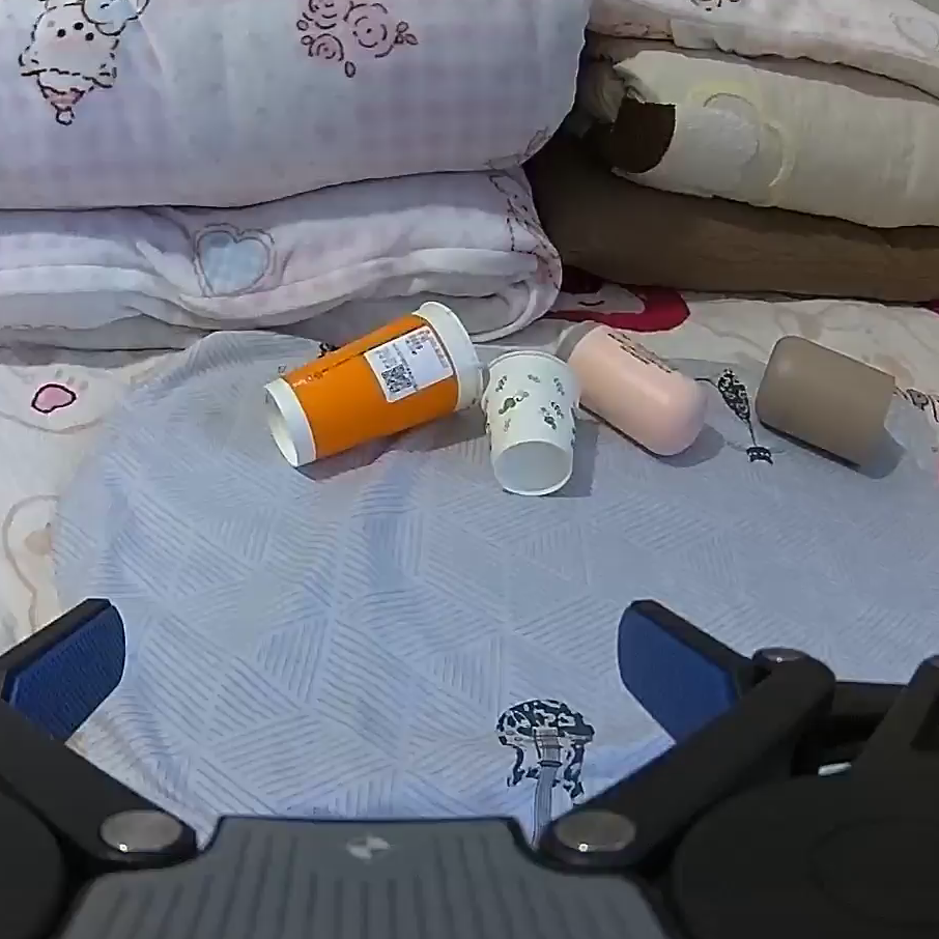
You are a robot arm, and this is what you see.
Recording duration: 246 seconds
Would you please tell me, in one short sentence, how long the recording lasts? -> The recording lasts 246 seconds.
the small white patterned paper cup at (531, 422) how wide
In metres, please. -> Around 0.059 m, I'd say.
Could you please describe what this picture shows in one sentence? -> A gripper with blue pads faces several cup-like objects lying on a patterned cloth, with folded bedding stacked behind them.
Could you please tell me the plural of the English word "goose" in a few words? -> The plural is "geese".
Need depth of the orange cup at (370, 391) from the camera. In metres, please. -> Around 0.504 m.
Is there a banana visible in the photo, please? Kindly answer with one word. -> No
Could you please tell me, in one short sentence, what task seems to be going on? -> The gripper seems to be getting ready to pick up one of the items lying on the cloth.
